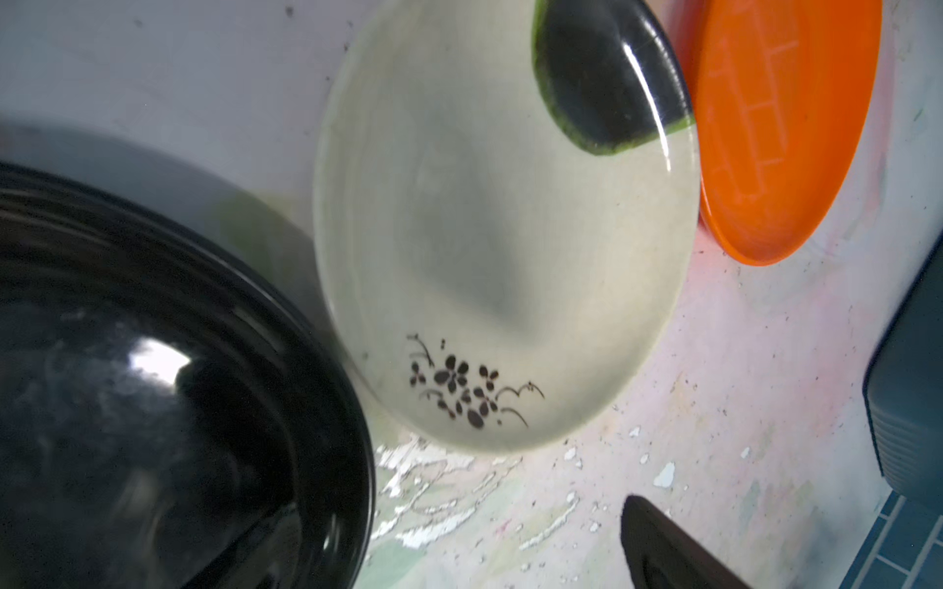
Prompt: Which is farther from the tips of the gripper's fingers, the cream round plate near column 509, row 173 or the black plate near column 181, row 418?
Response: the cream round plate

Prompt: Considering only the image's vertical axis, to reach the orange plate near column 787, row 64, which way does the cream round plate near column 509, row 173 need to move?
Response: up

Prompt: If we drive the gripper forward 6 cm, do the fingertips go past the point where they'd be even with the orange plate near column 787, row 64? (Y/N)
Response: N

Prompt: Is the black plate near column 181, row 418 positioned on the right or on the left of the orange plate near column 787, row 64, as seen in the image?
Response: left

